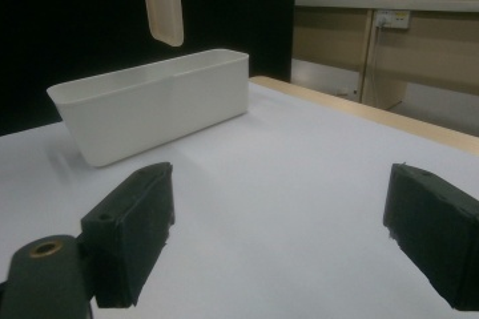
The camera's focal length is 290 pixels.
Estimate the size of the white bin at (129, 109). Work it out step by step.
True size ≈ 25.7 cm
Opposite edges: (68, 127), (246, 87)
Apparent size = √((246 − 68)² + (127 − 87)²) = 182 px
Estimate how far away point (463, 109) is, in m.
1.992
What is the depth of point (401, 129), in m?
0.452
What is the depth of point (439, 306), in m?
0.201
